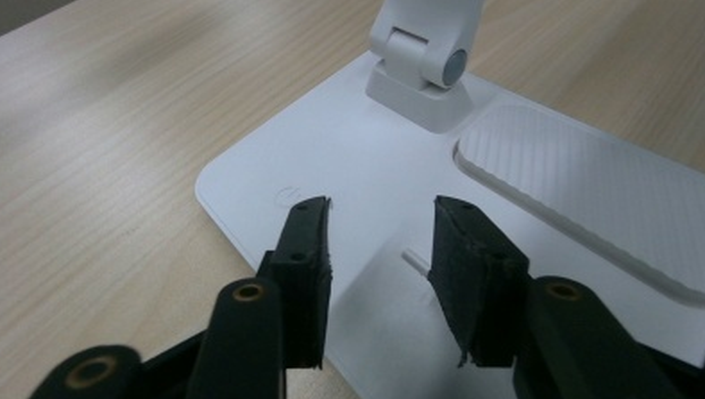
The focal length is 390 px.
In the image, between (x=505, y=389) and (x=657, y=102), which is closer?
(x=505, y=389)

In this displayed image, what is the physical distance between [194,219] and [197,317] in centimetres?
4.6

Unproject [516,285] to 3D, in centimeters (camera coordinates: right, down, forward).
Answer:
(3.0, 1.6, 7.1)

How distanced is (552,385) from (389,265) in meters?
0.066

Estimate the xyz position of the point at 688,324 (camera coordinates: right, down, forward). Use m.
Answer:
(0.085, 0.032, 0.098)

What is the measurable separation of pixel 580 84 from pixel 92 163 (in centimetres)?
24.5

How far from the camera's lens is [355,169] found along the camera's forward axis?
14.9 centimetres

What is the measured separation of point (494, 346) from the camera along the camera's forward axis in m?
0.075

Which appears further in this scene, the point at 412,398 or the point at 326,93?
the point at 326,93

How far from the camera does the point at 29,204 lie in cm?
18.8

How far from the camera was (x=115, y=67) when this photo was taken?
0.264 meters

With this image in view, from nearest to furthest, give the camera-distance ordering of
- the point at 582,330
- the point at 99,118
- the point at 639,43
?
1. the point at 582,330
2. the point at 639,43
3. the point at 99,118

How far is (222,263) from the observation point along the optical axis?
0.148 metres

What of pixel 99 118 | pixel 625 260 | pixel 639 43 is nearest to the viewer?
pixel 625 260

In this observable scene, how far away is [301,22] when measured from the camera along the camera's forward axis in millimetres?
261

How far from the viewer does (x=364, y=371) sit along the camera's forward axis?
4.10 inches

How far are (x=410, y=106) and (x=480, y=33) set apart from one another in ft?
0.325

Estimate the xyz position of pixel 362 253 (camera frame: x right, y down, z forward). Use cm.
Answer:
(0.3, 1.7, 12.6)

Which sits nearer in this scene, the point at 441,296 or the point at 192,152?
the point at 441,296

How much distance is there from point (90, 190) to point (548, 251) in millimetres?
200

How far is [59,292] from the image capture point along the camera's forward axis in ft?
0.499

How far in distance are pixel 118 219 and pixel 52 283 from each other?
3.5cm

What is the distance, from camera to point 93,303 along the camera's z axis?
0.480ft
